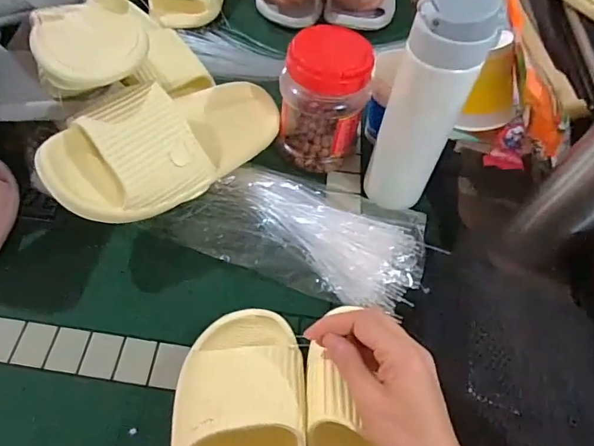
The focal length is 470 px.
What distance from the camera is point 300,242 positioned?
0.480 meters

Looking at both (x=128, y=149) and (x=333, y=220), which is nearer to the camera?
(x=128, y=149)

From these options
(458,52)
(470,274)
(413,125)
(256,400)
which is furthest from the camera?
(470,274)

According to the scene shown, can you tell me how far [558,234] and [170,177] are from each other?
36.5cm

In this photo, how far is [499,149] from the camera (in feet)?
1.600

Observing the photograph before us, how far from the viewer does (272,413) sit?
33.8cm

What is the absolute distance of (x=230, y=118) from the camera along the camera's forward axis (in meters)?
0.499

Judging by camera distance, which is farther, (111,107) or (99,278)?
(99,278)

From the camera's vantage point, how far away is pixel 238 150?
1.662 ft

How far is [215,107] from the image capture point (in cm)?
49.2

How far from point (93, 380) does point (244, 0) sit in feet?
2.110

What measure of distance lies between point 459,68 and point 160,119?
10.19 inches

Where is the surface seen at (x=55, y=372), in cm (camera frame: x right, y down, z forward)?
(-21.2, 13.1, 39.8)

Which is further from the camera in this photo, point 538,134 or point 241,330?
point 538,134

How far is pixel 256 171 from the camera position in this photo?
0.530 meters

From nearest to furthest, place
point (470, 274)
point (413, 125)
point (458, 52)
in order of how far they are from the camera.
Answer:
point (458, 52) → point (413, 125) → point (470, 274)

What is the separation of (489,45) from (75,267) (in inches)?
16.56

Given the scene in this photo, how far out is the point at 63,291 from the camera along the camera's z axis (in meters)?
0.438

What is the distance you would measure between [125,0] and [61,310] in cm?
47.5

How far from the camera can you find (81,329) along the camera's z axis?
1.363ft

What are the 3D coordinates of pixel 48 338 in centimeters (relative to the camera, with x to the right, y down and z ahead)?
(-22.6, 10.5, 41.1)

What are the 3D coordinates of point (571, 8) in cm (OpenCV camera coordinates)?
(33.8, -26.7, 61.9)

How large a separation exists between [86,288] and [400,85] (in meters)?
0.352
